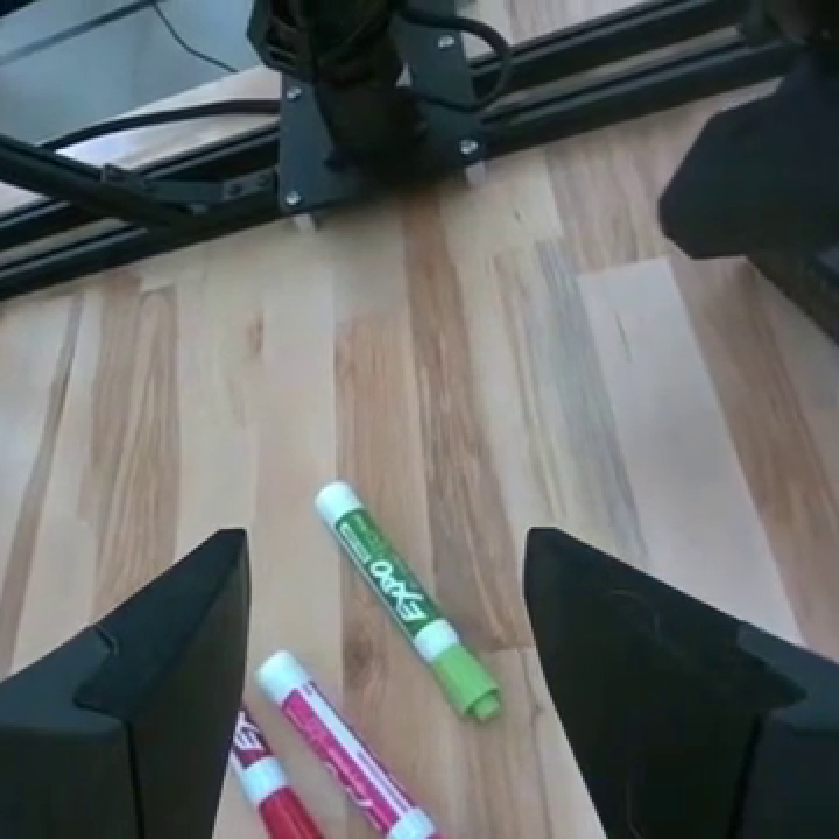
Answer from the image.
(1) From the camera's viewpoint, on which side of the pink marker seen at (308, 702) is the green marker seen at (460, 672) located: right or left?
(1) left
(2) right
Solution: 2
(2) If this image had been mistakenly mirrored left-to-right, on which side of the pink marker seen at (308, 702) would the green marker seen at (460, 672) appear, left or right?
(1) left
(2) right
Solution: 1
